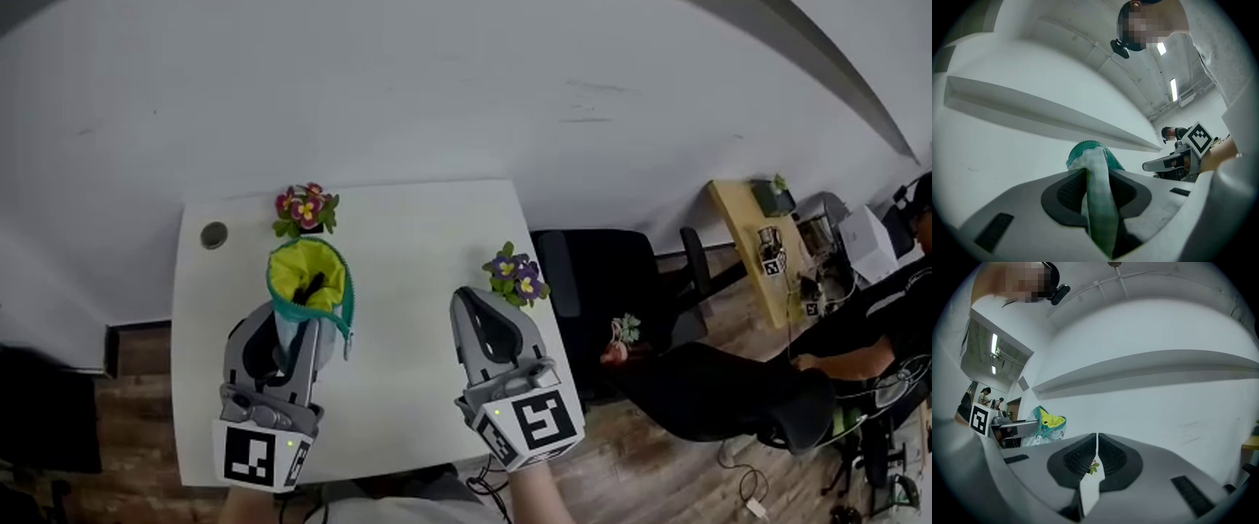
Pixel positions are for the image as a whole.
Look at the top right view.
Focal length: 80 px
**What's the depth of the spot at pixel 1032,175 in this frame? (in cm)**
Roughly 30.1 centimeters

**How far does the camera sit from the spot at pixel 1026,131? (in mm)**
Roughly 379 millimeters

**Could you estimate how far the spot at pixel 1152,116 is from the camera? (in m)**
Roughly 3.352 meters

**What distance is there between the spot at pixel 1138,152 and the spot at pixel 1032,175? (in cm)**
Roughly 144.8 centimeters

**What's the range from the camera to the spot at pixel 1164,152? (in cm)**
Roughly 308.2 centimeters

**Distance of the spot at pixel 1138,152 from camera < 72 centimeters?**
Nope

